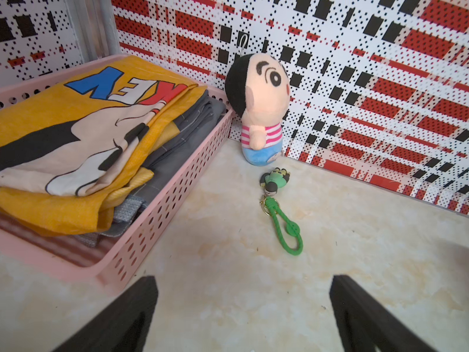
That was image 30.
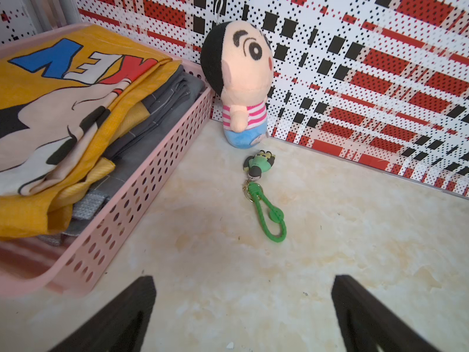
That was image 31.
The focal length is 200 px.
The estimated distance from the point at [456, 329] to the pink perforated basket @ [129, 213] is 42.7 cm.
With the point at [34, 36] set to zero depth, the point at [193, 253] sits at -4.3 cm.
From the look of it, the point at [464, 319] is 25.4 cm from the camera.
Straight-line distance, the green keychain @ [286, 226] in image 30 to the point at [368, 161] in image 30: 29.2 cm.
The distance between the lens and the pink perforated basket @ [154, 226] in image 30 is 22.5 cm.
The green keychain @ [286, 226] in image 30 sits 29.7 cm from the camera.
